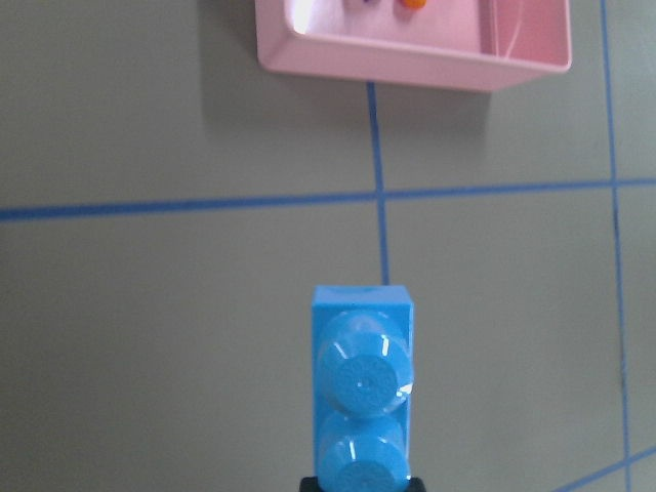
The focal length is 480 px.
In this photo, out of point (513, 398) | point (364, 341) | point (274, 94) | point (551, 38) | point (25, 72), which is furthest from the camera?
point (513, 398)

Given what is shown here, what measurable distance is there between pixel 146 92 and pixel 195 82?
0.046 meters

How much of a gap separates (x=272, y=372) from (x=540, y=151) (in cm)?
42.1

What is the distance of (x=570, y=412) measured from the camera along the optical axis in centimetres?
61.7

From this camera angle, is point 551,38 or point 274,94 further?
point 551,38

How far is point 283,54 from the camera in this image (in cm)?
41.8

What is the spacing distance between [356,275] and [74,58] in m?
0.323

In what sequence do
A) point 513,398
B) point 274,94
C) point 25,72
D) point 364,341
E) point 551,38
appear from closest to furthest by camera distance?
point 364,341 → point 25,72 → point 274,94 → point 551,38 → point 513,398

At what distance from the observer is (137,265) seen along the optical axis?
41.4 centimetres

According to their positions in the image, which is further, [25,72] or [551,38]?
[551,38]

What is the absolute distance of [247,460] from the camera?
449 mm

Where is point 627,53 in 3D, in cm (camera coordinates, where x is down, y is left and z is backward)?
(-27.8, -42.6, -67.5)

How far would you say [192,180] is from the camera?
1.437 feet

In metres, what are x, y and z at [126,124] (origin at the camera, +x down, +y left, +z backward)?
(-0.109, 0.177, -0.418)

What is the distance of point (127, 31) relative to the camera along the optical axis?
42.1cm

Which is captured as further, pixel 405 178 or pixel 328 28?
pixel 405 178

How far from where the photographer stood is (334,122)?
494 millimetres

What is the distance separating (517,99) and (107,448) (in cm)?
57.0

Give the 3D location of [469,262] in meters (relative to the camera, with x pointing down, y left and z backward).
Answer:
(0.016, -0.164, -0.553)

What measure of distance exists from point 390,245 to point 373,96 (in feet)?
0.522

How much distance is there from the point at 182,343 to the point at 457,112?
0.387 meters

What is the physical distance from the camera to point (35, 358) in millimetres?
382

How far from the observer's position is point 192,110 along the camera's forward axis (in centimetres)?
44.3
